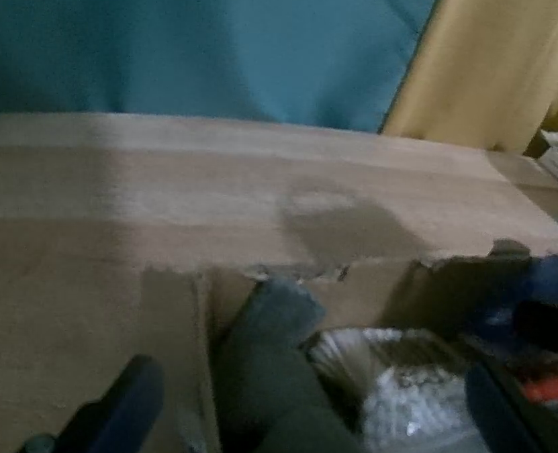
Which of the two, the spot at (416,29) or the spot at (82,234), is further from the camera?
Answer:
The spot at (416,29).
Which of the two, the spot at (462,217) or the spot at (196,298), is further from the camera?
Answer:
The spot at (462,217).
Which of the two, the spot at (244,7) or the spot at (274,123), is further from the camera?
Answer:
The spot at (274,123).
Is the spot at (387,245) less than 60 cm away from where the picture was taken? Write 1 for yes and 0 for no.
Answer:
1
